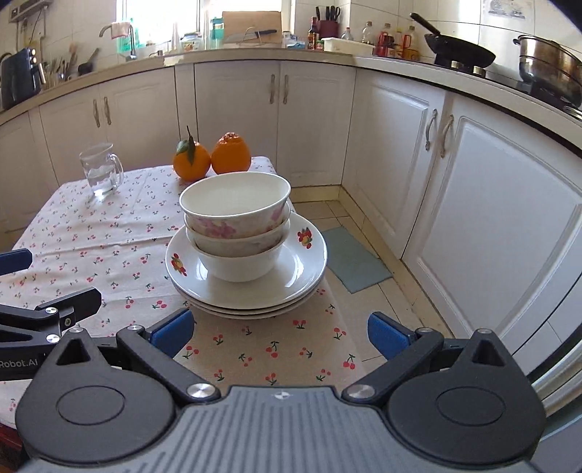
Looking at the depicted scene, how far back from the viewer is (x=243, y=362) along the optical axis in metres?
0.239

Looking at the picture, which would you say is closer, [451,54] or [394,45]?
[451,54]

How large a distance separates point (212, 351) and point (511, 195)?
0.712 m

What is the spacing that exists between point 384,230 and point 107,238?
40.60 inches

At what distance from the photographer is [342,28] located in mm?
1146

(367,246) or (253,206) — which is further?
(367,246)

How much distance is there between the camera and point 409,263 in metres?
0.971

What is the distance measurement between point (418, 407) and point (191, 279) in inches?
10.91

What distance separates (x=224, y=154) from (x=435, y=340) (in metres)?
0.491

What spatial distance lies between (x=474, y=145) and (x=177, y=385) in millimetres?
817

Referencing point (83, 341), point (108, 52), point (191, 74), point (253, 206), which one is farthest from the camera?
point (108, 52)

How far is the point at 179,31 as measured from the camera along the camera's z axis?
3.551 ft

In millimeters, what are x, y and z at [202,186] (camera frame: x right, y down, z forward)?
(-86, -69, 280)

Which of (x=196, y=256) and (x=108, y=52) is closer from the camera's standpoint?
(x=196, y=256)

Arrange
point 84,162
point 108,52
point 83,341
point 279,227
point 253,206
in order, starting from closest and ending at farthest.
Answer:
point 83,341, point 279,227, point 253,206, point 84,162, point 108,52

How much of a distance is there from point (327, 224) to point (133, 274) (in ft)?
3.739

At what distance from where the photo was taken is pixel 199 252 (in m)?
0.248

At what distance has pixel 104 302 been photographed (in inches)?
10.87

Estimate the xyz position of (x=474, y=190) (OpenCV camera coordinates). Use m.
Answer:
(0.536, -0.166, 0.602)

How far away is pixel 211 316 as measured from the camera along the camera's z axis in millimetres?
277

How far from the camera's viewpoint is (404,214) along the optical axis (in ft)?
3.113

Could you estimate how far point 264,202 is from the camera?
28.1 cm

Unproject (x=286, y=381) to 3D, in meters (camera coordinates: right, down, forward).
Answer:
(0.004, 0.119, 0.226)
